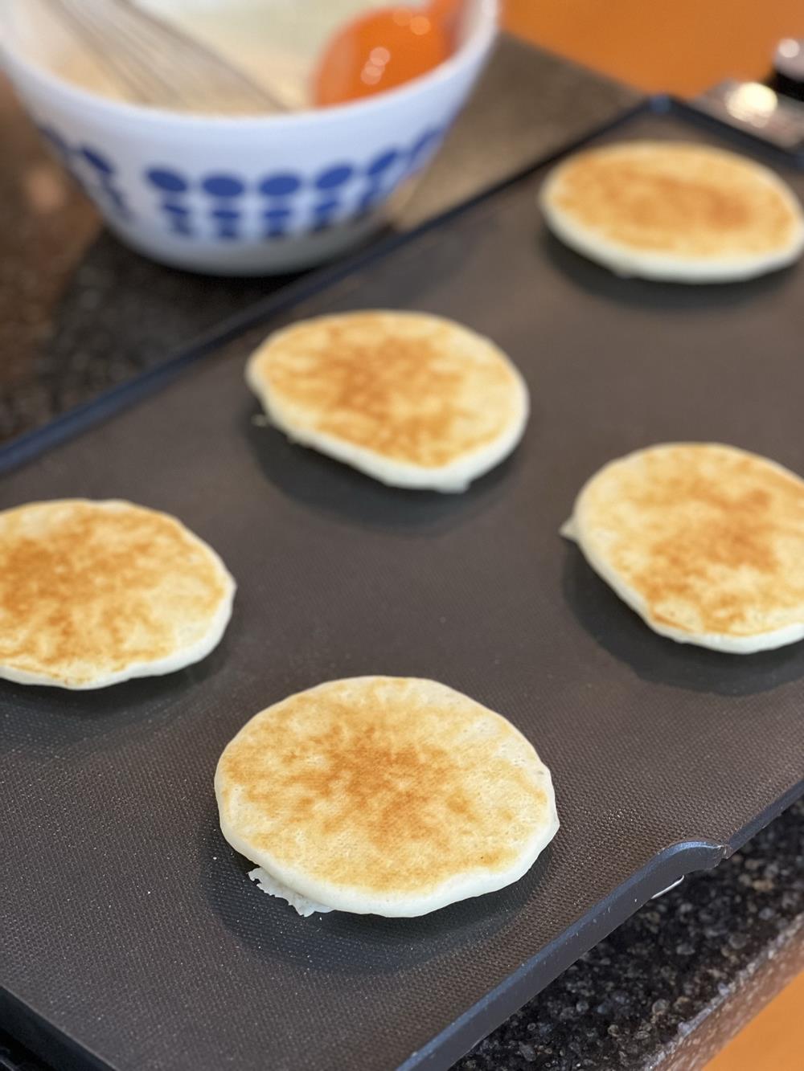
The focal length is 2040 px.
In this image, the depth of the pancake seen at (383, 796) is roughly 621 mm.
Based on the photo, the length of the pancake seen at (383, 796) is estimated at 103 mm.
